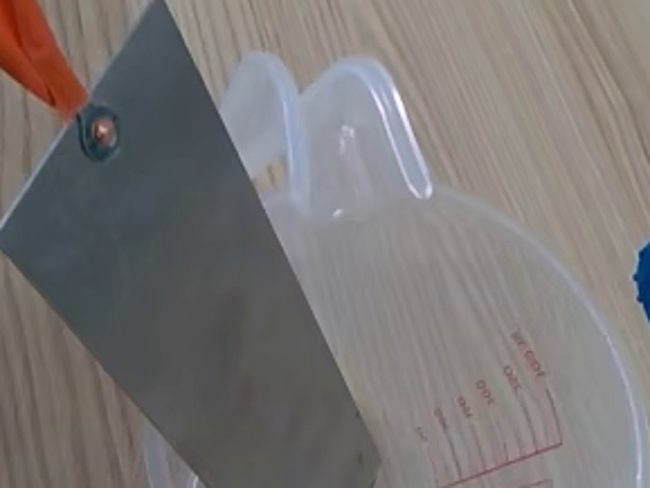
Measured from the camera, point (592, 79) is 0.330m away.
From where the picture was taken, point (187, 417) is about 0.141m away.
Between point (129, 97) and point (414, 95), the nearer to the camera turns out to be point (129, 97).
